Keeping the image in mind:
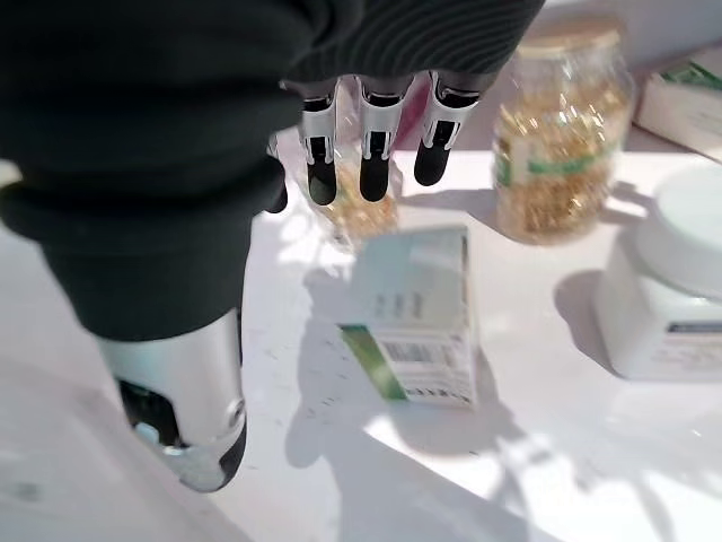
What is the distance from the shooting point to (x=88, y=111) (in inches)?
1.48

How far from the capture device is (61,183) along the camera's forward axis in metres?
0.04

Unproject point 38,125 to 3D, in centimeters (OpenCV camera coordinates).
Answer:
(-3.5, -1.6, 3.8)

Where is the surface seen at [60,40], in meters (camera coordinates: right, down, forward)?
(-0.030, -0.024, 0.035)

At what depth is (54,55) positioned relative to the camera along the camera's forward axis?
0.116 ft

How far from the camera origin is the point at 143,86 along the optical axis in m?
0.04

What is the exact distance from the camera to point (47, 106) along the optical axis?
3.7 cm

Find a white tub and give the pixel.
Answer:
(665, 282)

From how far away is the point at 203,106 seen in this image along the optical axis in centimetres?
4.2

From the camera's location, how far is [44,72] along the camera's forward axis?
36 mm

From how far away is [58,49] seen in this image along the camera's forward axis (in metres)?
0.04
